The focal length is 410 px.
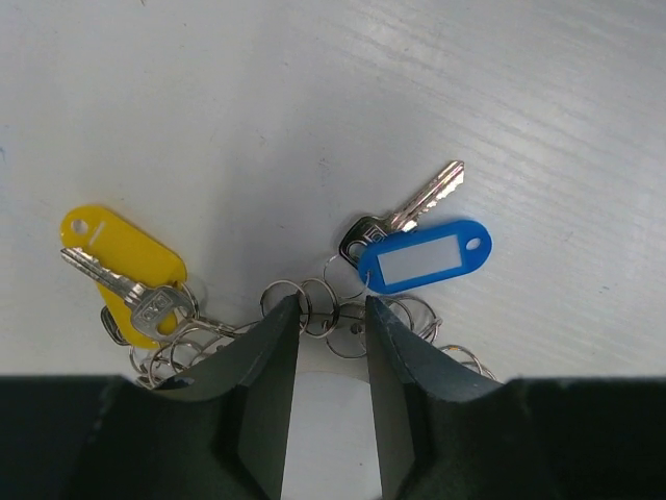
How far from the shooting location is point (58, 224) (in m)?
0.155

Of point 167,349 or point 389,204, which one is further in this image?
point 167,349

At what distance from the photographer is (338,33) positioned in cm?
12.8

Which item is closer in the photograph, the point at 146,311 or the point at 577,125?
the point at 577,125

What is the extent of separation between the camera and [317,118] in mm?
137

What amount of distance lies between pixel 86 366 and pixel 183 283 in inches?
2.51

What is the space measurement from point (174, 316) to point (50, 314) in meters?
0.055

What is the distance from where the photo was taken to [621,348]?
159 millimetres

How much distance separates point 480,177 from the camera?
14.0 centimetres

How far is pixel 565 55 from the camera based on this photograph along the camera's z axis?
0.413ft

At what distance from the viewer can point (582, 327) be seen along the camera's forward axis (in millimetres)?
157

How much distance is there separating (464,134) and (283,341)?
0.090 m

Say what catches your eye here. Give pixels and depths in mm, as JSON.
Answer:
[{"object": "yellow tag", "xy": [120, 266], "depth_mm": 154}, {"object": "blue tag", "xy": [421, 255], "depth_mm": 148}]

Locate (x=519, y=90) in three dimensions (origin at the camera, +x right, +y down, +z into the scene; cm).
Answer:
(5.9, -5.3, 13.0)

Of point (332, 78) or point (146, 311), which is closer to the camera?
point (332, 78)

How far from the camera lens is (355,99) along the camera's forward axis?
13.4 centimetres

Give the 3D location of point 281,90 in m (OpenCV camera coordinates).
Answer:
(-0.018, -0.055, 0.134)

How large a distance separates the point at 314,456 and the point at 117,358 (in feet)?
0.320
